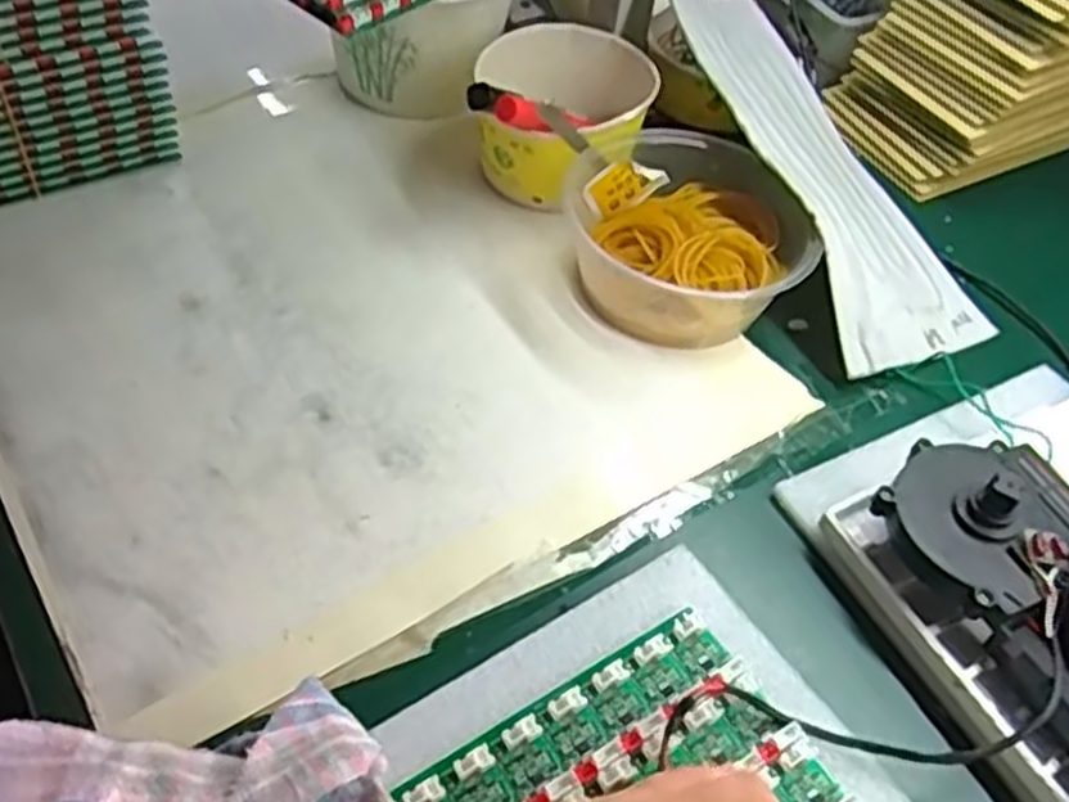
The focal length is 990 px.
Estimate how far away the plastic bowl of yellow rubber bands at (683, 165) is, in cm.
56.9
